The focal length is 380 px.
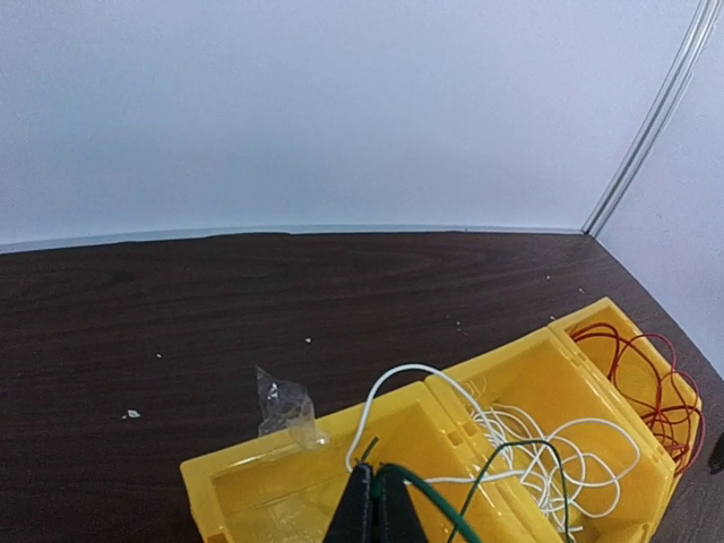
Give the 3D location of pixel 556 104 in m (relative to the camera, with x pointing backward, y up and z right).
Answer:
(-0.443, 0.244, 0.252)

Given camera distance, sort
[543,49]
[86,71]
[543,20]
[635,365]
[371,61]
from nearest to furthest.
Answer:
[86,71] → [635,365] → [371,61] → [543,20] → [543,49]

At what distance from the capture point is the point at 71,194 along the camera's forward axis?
0.273 metres

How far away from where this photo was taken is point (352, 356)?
285mm

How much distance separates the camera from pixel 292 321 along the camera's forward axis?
29.3 centimetres

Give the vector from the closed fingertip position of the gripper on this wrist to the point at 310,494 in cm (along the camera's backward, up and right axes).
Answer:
(-10.0, -6.8, -3.6)

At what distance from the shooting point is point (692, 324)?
529 mm

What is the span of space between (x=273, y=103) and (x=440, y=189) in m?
0.243

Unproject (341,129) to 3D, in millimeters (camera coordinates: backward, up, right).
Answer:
(-357, 152, -30)

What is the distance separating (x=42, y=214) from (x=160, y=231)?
0.417ft

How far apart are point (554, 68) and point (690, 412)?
0.420 meters

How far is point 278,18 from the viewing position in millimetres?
258

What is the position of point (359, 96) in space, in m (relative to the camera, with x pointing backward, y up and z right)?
(-0.340, 0.181, -0.012)

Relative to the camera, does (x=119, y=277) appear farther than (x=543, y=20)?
No

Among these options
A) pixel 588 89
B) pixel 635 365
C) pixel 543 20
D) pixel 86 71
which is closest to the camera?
pixel 86 71

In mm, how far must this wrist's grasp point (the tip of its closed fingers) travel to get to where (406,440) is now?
90

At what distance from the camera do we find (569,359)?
0.230m

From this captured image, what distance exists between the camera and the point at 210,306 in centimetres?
28.0

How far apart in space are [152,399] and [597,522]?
32.0 centimetres

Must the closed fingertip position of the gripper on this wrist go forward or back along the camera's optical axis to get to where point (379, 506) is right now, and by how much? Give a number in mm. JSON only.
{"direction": "back", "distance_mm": 20}

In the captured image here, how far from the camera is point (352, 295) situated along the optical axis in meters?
0.337

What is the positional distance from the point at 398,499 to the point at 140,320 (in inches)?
9.81

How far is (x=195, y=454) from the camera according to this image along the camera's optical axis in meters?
0.192

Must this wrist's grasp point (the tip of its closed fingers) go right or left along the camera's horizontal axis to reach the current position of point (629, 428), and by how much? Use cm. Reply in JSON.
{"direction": "right", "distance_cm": 16.5}

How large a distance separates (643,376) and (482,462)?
229mm

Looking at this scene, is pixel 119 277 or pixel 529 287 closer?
pixel 119 277

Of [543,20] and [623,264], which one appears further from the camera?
[623,264]
